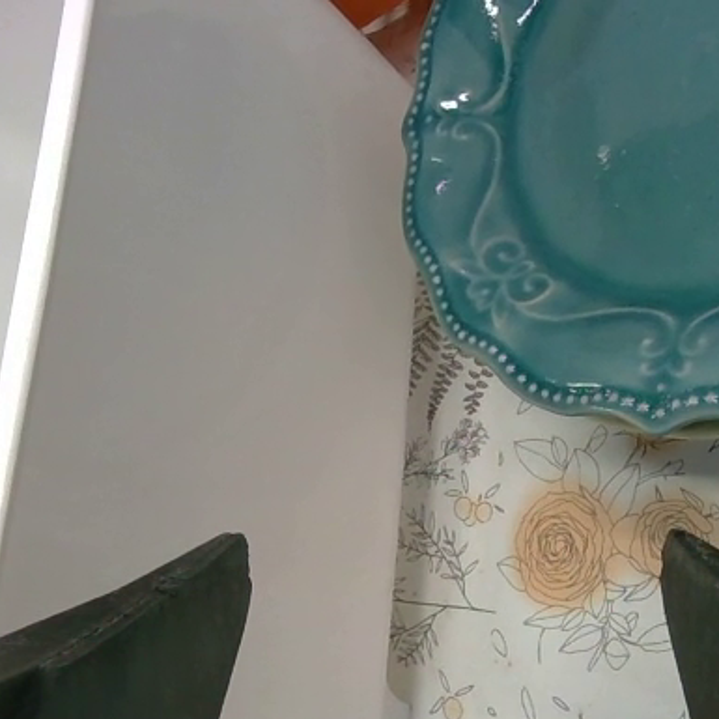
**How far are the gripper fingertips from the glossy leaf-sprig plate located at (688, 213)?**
~4.4 inches

